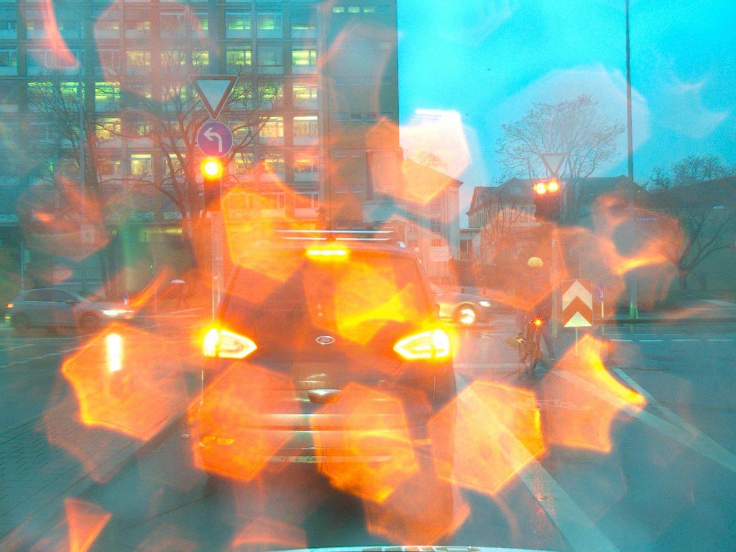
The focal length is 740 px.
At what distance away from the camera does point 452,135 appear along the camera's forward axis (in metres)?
15.8

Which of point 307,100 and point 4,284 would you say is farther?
point 4,284

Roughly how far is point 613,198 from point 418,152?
13.7ft

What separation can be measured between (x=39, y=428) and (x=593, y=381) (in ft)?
23.3

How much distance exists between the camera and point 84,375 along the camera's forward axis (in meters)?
11.9

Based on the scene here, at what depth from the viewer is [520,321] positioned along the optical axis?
41.1 feet

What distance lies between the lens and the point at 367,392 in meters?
4.70

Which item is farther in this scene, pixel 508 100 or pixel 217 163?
pixel 508 100

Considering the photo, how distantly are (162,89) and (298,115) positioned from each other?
7.41 ft

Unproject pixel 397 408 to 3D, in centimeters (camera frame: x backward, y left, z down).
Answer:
(-467, -19, 79)

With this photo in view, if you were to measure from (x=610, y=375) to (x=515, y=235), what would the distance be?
8.87 ft

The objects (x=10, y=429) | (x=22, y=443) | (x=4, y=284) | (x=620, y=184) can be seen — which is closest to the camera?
(x=22, y=443)

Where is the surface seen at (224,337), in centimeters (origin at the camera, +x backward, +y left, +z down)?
(-483, 93, 38)

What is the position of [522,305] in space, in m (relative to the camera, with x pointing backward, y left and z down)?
(-12.40, -2.59, 0.47)

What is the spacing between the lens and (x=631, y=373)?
12089 mm

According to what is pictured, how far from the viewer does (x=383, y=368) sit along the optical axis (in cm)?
471

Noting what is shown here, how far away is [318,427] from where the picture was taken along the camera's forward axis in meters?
4.62

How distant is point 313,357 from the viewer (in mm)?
4736

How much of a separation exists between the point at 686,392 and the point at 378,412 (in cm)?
880

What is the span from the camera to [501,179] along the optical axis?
12.7 m

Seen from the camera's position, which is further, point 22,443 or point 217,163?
point 217,163

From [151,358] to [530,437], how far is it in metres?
6.41

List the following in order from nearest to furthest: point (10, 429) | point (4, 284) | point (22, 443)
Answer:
1. point (22, 443)
2. point (10, 429)
3. point (4, 284)
